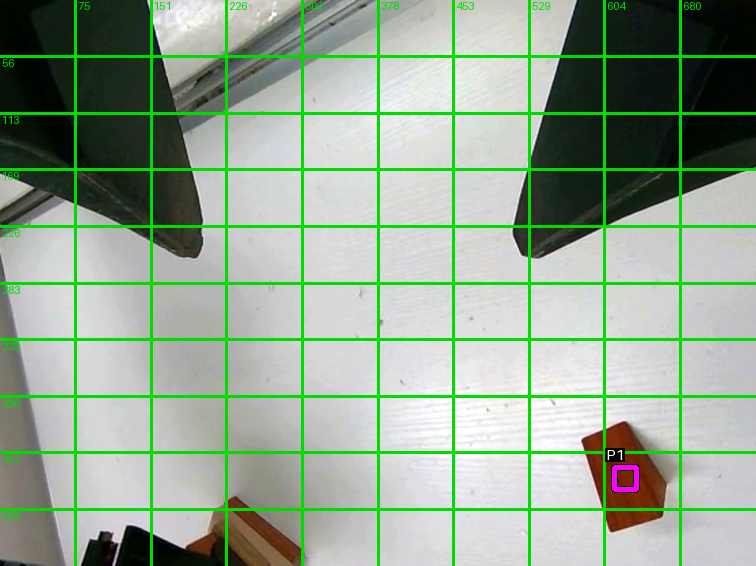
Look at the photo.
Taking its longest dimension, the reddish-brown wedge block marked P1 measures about 6 centimeters.
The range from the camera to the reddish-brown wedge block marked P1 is 29 centimeters.
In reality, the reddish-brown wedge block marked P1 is 3 centimeters wide.
